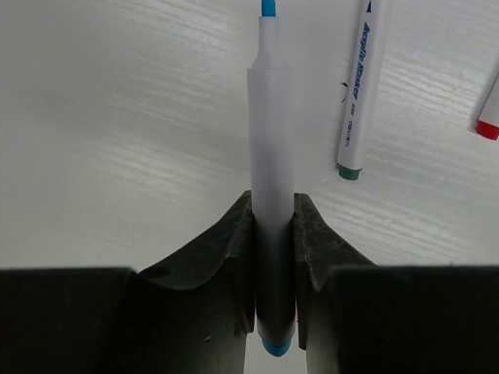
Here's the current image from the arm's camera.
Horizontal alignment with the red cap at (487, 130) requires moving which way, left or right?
right

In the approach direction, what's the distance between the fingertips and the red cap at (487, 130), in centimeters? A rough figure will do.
4 cm

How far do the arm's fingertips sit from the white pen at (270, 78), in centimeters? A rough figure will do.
6 cm

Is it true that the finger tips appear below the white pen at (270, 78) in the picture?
yes

